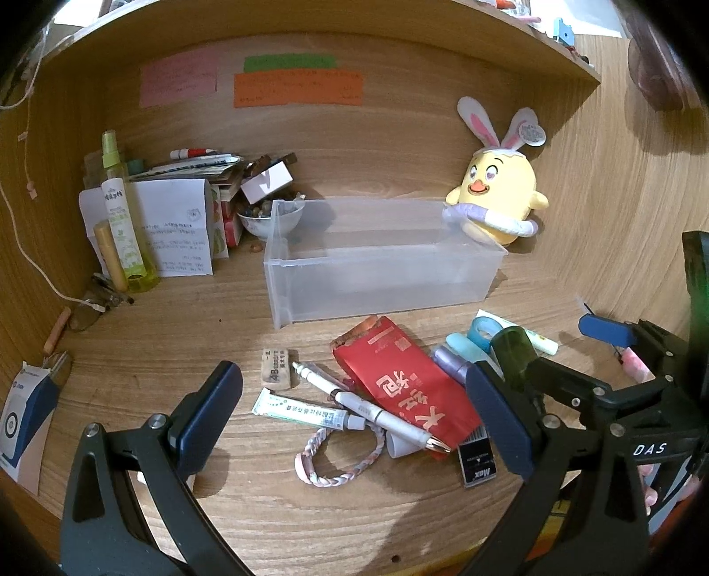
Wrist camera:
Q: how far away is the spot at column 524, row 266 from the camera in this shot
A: about 40.3 centimeters
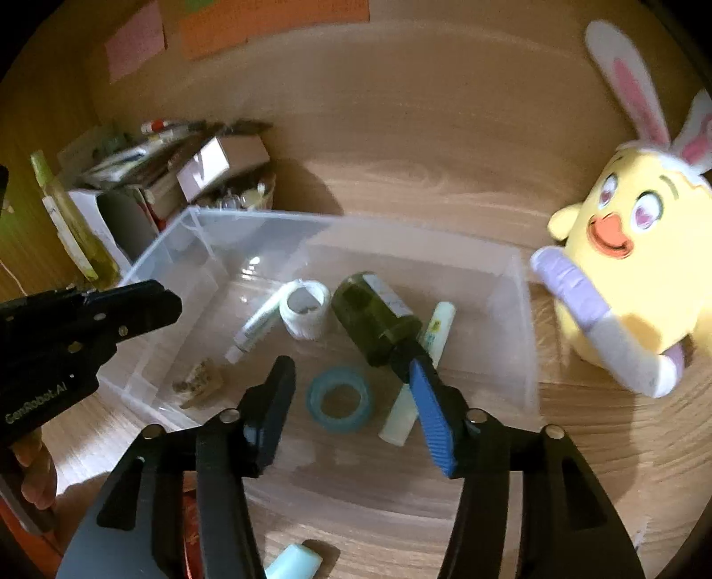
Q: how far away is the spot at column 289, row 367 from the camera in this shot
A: about 10.9 centimeters
